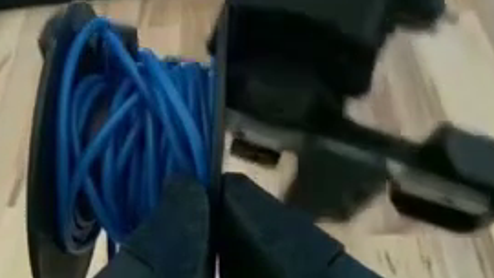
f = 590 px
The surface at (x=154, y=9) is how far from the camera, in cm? about 60.0 cm
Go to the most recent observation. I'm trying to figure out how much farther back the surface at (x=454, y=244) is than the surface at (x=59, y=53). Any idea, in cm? about 29.0 cm
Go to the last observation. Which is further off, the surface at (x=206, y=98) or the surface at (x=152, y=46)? the surface at (x=152, y=46)
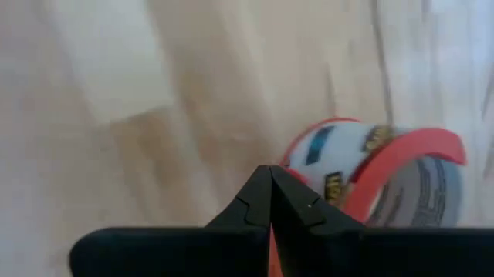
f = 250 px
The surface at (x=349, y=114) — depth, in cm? about 16.7 cm
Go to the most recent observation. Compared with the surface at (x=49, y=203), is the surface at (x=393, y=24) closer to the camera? no
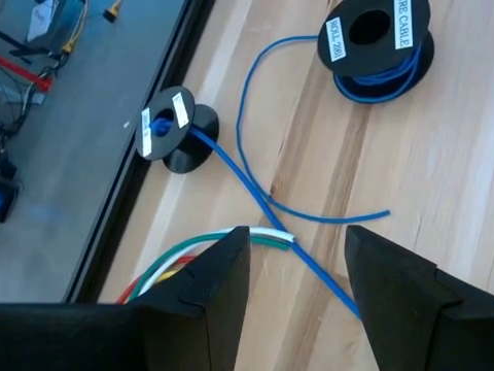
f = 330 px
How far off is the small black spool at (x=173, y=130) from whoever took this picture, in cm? about 27.3 cm
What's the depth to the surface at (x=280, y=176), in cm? about 24.4 cm
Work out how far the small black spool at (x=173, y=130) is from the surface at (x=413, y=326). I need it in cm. about 24.0 cm
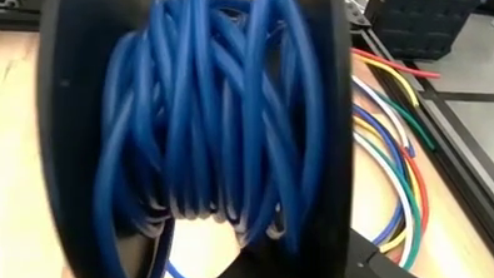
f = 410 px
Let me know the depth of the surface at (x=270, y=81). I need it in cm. about 8.1 cm
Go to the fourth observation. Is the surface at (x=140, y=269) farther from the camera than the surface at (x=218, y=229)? no
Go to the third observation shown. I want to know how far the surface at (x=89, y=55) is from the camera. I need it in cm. about 243.5 cm
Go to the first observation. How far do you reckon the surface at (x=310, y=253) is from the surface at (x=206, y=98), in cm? about 5.6 cm
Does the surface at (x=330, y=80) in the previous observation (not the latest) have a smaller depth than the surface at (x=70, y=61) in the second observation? no
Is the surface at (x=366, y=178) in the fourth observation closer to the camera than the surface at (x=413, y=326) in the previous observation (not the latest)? no
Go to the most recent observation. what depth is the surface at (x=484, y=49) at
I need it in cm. about 240.0 cm
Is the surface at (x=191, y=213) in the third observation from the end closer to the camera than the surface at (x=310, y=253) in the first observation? no
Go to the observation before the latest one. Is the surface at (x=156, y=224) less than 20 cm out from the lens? no
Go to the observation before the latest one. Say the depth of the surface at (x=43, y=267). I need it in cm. about 184.4 cm
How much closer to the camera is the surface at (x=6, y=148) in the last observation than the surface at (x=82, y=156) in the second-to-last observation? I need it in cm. 171.4 cm
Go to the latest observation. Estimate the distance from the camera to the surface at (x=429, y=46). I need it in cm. about 211.4 cm
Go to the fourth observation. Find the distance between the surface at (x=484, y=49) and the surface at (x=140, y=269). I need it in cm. about 279.3 cm
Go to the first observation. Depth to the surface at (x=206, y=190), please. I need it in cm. about 9.7 cm
